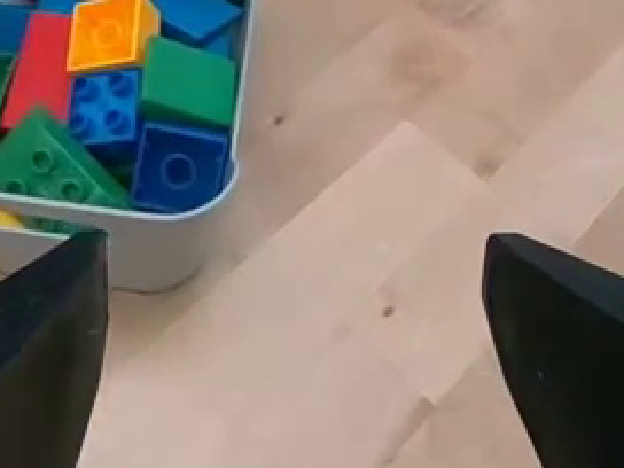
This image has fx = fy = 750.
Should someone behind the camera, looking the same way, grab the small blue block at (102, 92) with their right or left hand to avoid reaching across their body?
left
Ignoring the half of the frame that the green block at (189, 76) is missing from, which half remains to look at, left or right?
left
